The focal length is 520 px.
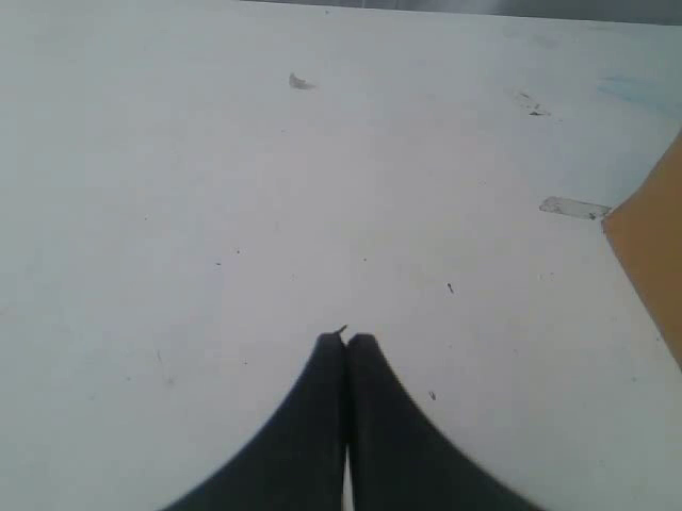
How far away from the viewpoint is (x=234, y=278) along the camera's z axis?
0.302 metres

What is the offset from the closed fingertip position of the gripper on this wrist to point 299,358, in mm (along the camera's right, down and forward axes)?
(-22, 32, 146)

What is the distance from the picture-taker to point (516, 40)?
0.616m

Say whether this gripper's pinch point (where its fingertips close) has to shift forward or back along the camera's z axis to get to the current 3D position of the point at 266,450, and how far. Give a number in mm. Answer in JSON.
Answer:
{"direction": "back", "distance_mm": 47}

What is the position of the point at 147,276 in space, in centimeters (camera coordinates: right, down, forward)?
(-10.8, 2.5, 29.7)

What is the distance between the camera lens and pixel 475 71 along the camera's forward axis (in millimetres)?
544

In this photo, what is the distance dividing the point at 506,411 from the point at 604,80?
433mm

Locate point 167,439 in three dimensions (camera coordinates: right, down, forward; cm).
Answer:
(-7.4, 9.0, 22.9)

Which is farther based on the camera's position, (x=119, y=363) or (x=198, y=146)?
(x=198, y=146)

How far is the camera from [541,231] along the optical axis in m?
0.361

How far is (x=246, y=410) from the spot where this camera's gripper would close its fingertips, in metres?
0.140

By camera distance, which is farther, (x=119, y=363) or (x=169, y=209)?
(x=169, y=209)

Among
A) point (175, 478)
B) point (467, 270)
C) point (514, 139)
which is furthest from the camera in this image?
point (514, 139)

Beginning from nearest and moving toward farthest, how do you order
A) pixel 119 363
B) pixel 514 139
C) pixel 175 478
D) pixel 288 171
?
pixel 175 478, pixel 119 363, pixel 288 171, pixel 514 139

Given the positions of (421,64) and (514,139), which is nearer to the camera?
(514,139)

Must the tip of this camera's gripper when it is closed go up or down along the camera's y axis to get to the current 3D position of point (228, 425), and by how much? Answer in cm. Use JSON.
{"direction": "down", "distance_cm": 5.4}

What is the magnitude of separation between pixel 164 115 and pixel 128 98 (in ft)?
0.139

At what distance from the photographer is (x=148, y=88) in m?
0.461

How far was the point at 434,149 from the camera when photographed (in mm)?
427

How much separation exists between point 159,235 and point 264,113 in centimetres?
16.8

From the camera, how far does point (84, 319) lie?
0.889ft

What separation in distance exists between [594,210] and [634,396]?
15.6 centimetres

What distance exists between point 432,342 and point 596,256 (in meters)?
0.142

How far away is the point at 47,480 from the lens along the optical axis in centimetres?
21.1

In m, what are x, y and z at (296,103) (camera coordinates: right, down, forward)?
(-0.038, -0.113, 0.464)

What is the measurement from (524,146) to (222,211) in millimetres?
259

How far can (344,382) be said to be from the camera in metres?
0.093
